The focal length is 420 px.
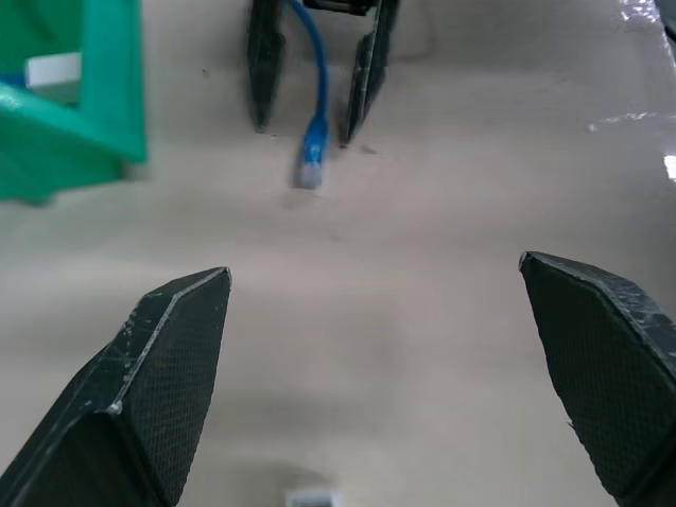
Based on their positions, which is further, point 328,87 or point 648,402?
point 328,87

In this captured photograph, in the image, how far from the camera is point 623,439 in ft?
0.216

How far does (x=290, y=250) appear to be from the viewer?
0.188 metres

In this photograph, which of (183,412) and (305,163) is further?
(305,163)

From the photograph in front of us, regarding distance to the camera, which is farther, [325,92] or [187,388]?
[325,92]

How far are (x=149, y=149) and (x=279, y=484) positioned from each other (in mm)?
170

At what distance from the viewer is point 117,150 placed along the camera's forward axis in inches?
7.04

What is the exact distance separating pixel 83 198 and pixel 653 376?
0.227 metres

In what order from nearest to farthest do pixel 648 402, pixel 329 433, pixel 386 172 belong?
pixel 648 402, pixel 329 433, pixel 386 172

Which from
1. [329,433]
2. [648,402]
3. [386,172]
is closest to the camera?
[648,402]

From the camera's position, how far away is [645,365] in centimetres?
6.0

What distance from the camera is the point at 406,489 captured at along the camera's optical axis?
14.0 centimetres

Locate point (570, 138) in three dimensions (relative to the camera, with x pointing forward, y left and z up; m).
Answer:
(0.213, -0.119, 0.059)

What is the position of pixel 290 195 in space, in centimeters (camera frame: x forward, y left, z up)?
(20.0, 2.3, 2.8)

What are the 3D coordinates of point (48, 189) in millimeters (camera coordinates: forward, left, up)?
(196, 137, 30)

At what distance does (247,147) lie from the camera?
0.695 feet

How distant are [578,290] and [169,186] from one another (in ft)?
0.605

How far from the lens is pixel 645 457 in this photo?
61mm

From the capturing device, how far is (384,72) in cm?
20.9

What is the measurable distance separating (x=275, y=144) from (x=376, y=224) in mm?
68

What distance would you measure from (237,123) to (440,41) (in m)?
0.125

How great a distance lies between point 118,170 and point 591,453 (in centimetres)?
21.4

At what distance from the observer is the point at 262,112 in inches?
8.33
